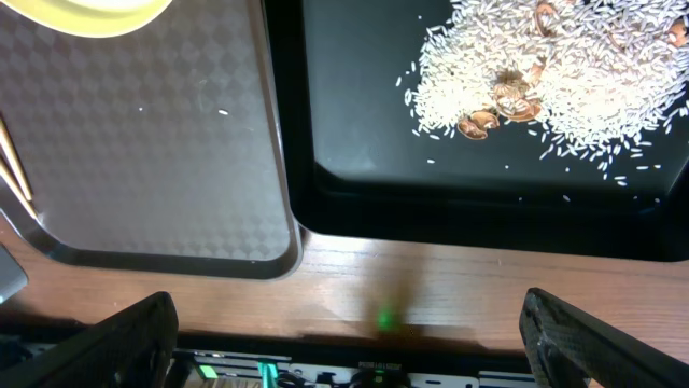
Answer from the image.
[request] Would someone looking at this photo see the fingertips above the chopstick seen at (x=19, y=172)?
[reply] No.
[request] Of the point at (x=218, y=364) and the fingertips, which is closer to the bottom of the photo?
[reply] The point at (x=218, y=364) is closer to the bottom edge than the fingertips.
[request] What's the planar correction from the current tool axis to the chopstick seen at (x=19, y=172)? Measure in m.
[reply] It's 0.302 m left and 0.046 m down.
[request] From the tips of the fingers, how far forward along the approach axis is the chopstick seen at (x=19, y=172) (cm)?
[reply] Looks like 22.7 cm.
